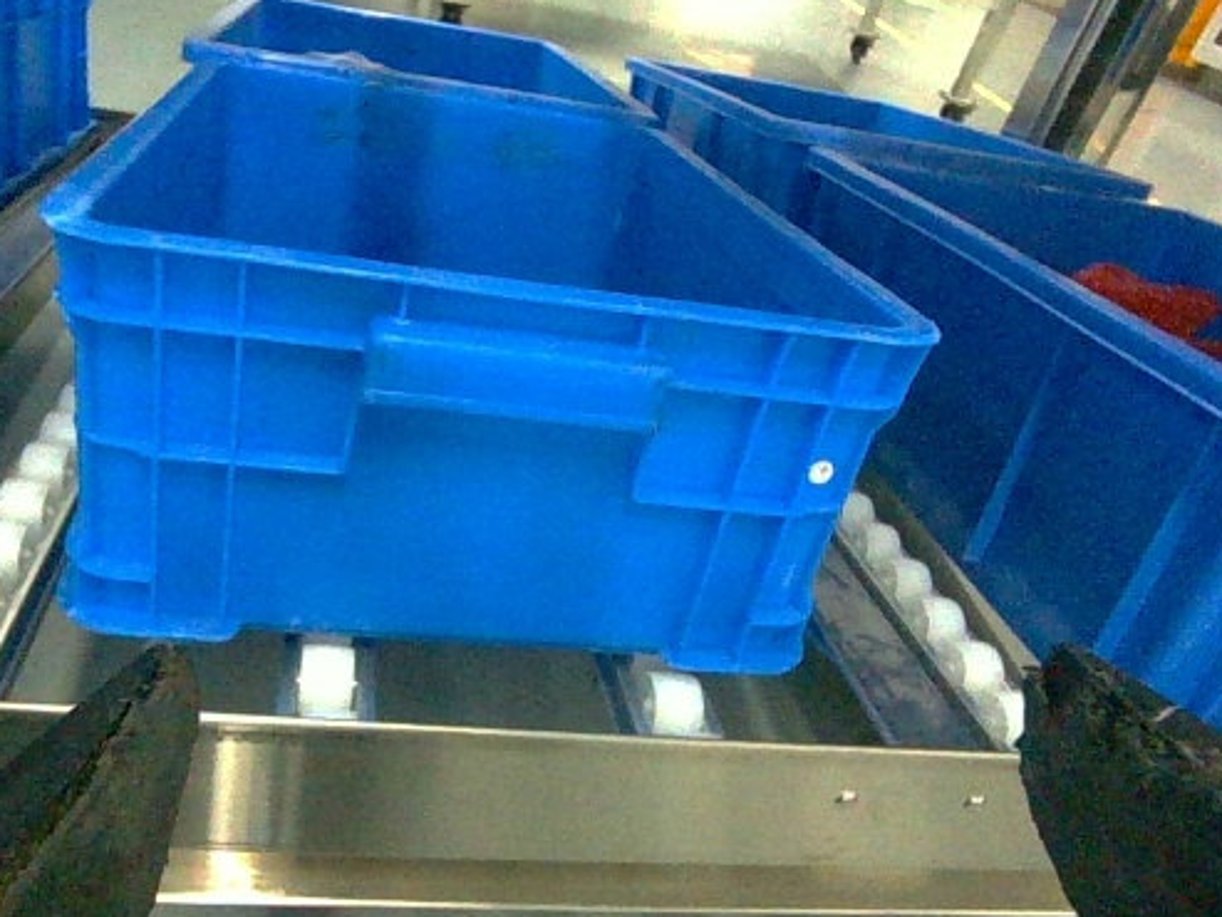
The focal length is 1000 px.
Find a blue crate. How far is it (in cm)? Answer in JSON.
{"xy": [449, 363], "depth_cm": 32.9}
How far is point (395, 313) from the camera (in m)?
0.330
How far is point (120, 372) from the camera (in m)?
0.334
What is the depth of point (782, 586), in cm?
41.9
